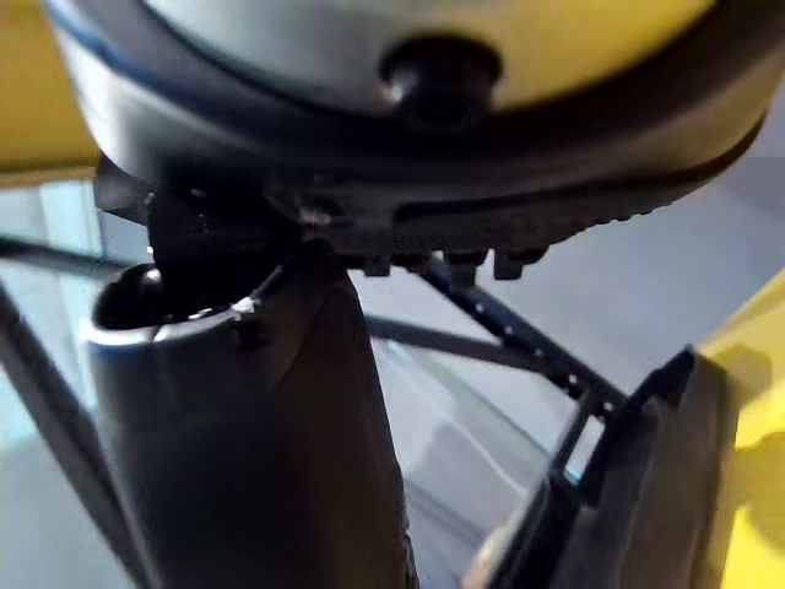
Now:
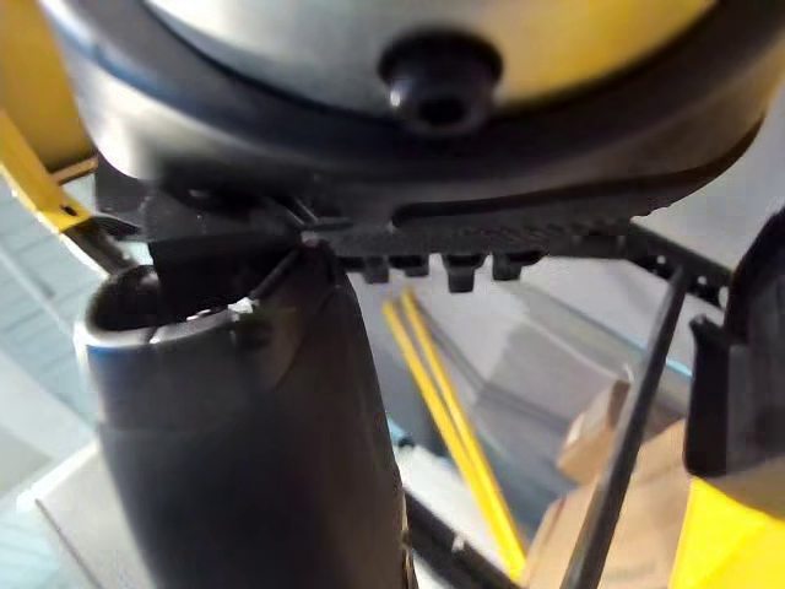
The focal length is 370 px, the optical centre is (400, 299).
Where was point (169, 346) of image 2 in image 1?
on the gripper
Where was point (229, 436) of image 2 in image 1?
on the gripper
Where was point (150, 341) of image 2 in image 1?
on the gripper
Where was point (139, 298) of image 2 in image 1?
on the gripper
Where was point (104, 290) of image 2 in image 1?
on the gripper
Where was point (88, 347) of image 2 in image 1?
on the gripper
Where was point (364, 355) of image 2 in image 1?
on the gripper
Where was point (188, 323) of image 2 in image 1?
on the gripper
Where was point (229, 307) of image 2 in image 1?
on the gripper
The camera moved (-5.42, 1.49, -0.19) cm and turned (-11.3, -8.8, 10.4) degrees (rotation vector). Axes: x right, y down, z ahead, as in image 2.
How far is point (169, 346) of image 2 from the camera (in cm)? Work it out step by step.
Same point in image 1: it moves with the camera, so can't triangulate
Estimated depth ~ 4.5 cm
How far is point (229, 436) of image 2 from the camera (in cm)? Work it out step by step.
Same point in image 1: it moves with the camera, so can't triangulate
Estimated depth ~ 5.1 cm
